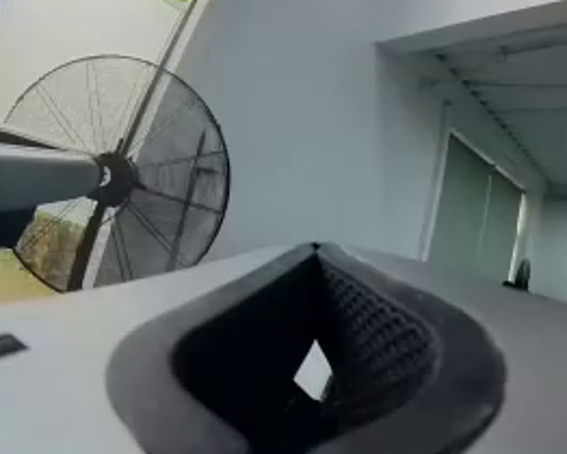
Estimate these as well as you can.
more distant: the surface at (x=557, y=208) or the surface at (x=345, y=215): the surface at (x=557, y=208)
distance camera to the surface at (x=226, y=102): 4.8 feet
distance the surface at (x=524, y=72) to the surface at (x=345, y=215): 6.1 feet
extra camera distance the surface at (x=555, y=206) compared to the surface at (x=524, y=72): 8.5 feet
